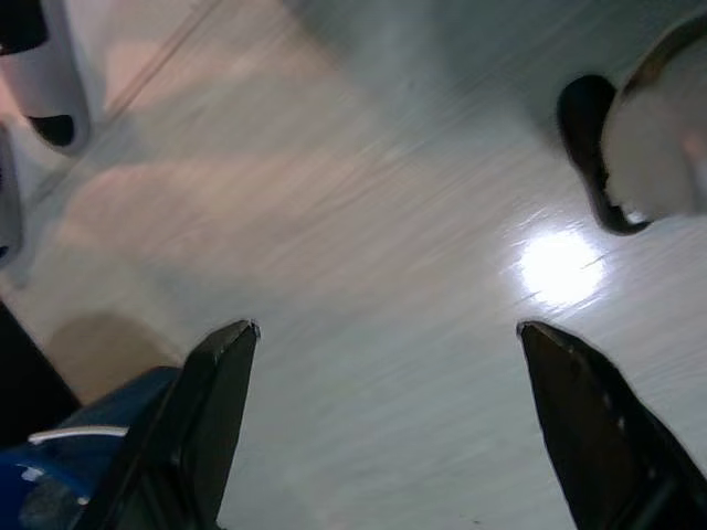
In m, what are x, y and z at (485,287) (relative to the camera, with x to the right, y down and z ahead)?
(0.155, 0.030, 0.540)

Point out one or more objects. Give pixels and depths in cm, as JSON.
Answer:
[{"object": "pale floor", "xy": [365, 222], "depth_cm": 55.4}]

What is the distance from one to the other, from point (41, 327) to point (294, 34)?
66.5 centimetres

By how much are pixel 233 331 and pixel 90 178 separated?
0.664 m

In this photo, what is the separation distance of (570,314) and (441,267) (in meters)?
0.159

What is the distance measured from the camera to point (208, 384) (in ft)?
0.255

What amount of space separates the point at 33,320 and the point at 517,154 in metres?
0.830

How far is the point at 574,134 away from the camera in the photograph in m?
0.471

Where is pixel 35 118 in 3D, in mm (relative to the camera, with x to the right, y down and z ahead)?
(-423, -191, 592)

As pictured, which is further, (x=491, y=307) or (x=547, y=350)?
(x=491, y=307)

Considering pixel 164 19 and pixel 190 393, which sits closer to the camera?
pixel 190 393

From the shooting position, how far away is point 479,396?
0.565m

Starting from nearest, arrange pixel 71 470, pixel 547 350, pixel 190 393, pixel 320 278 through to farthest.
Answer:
pixel 190 393 < pixel 547 350 < pixel 71 470 < pixel 320 278

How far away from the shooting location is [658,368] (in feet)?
1.676

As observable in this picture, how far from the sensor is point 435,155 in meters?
0.519

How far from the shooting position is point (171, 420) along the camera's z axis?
2.78 inches

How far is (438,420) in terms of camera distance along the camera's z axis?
0.585 metres

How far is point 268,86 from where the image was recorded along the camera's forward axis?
1.794 feet
